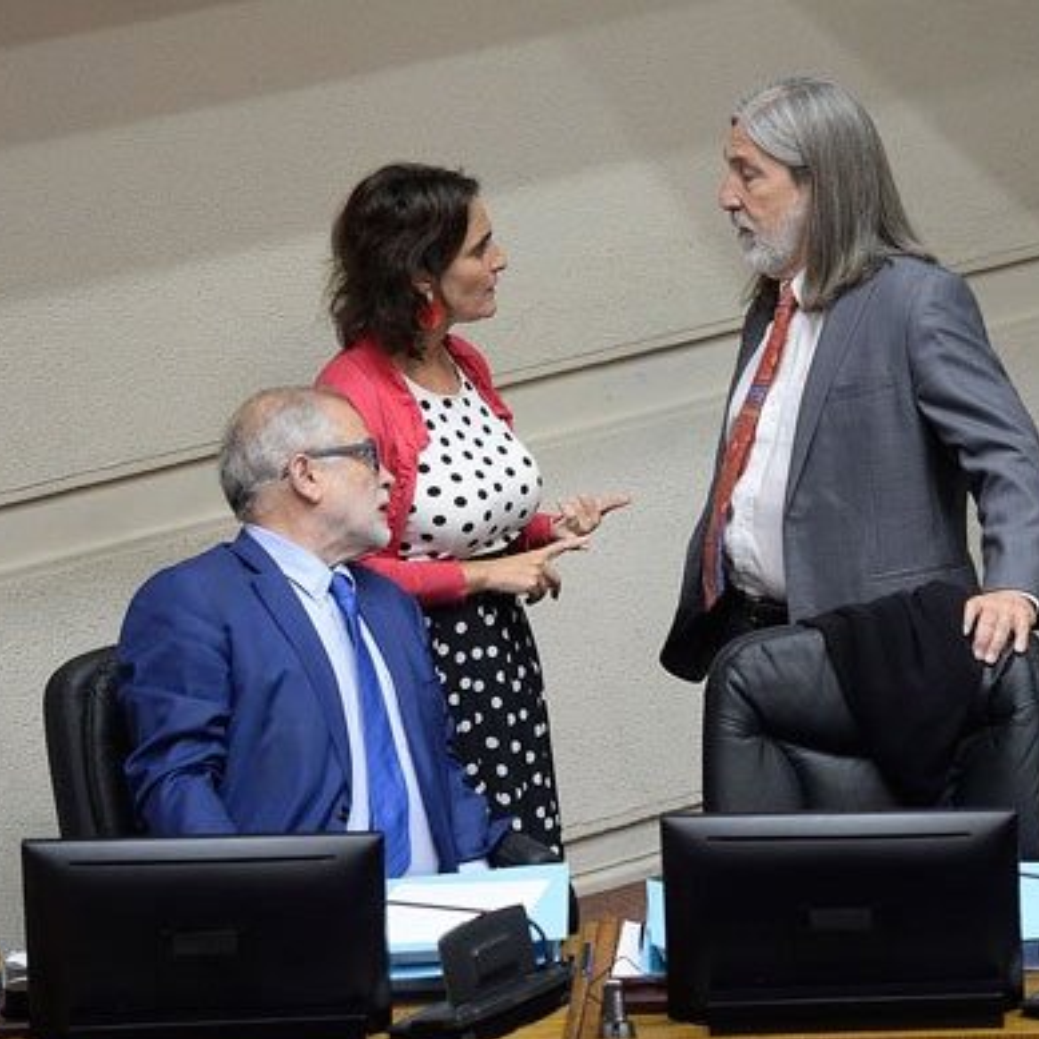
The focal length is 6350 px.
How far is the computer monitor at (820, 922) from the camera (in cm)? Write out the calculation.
Edge pixels: (666, 924), (1020, 913)
Physical size: about 38.8 cm
Size in the image = sqrt((1020 - 666)^2 + (924 - 913)^2) = 354 px
Depth = focal length * physical size / size in the image = 6350 * 38.8 / 354 = 696.0 cm
